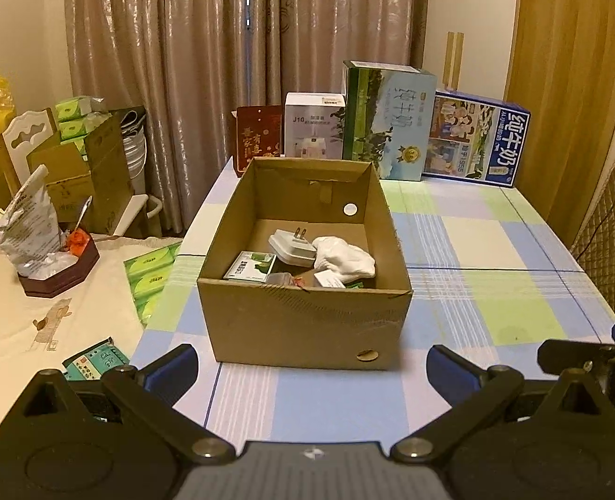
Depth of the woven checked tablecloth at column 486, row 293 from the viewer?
519 mm
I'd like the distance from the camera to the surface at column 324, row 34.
1412 mm
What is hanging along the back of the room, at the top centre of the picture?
Curtains
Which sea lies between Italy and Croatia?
The Adriatic Sea
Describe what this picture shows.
An open cardboard box holding a white plug adapter, a white cloth and other small items sits on a pastel checked tablecloth, with printed cartons behind it, clutter to the left and black gripper parts in the foreground.
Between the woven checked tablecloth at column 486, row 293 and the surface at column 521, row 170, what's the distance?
637 mm
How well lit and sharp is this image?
The scene is evenly lit by indoor light and reasonably sharp, though fine details look a little soft.
